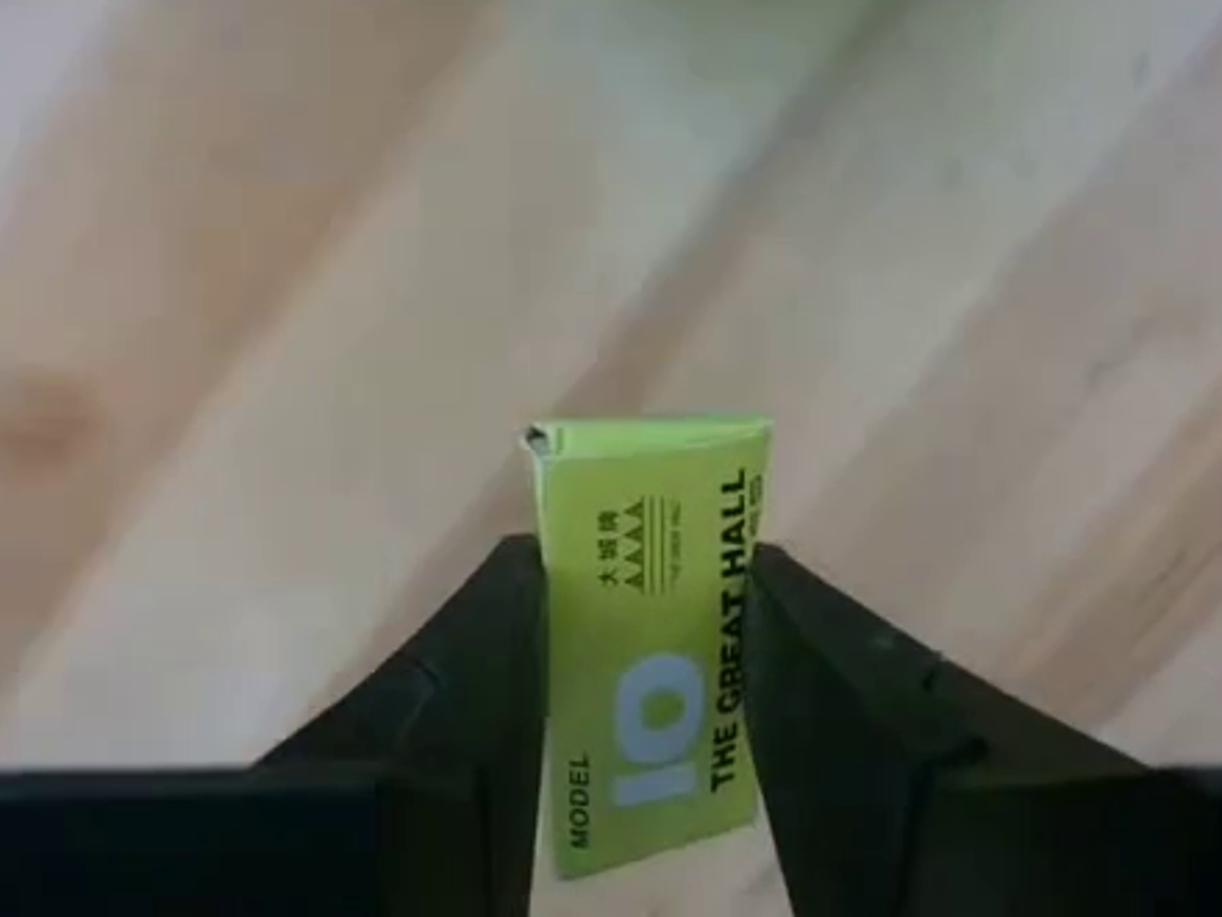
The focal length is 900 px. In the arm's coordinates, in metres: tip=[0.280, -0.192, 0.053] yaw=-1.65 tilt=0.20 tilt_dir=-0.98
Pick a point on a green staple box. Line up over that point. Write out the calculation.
Green staple box: pixel (651, 654)
Where the gripper would land: (643, 583)
Offset right in the image ≈ -0.002 m
Offset up in the image ≈ -0.003 m
Image right, in the arm's axes = (cos(yaw), sin(yaw)) = (cos(-1.65), sin(-1.65)) = (-0.079, -0.997)
Image up, in the arm's axes = (-sin(yaw), cos(yaw)) = (0.997, -0.079)
Move = offset right · image right + offset up · image up = -0.002 · (-0.079, -0.997) + (-0.003) · (0.997, -0.079) = (-0.003, 0.002) m
Goal = tip + move = (0.280, -0.192) + (-0.003, 0.002) = (0.277, -0.190) m
Distance to move = √((-0.003)² + 0.002²) = 0.004 m
Lined up before moving (within 0.02 m)? 0.004 < 0.02, so yes
